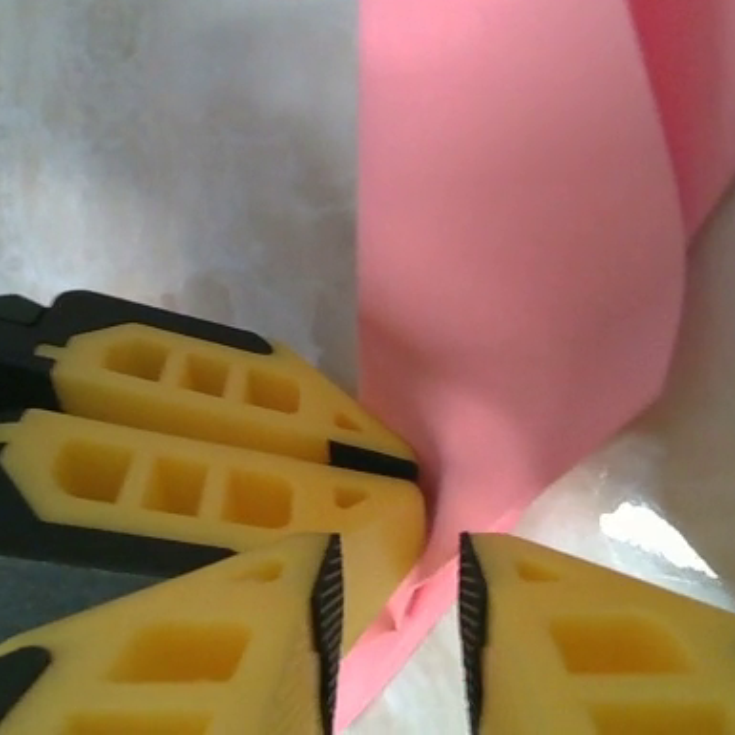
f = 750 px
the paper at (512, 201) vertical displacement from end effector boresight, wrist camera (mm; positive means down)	-37
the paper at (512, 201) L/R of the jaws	right
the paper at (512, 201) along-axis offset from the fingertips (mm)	33
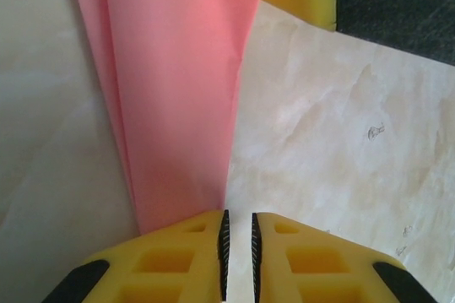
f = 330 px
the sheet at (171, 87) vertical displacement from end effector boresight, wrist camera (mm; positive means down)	-40
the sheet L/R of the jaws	left
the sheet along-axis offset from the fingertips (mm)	7
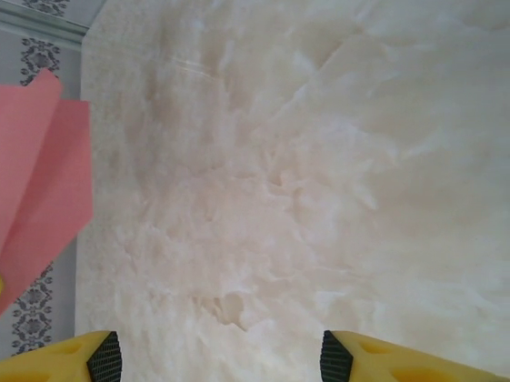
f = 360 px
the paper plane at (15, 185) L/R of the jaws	left
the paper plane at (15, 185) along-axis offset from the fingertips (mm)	168
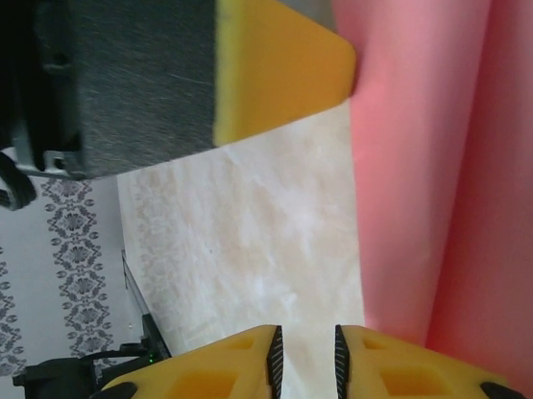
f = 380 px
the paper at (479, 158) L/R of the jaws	right
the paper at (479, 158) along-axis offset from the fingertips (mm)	9
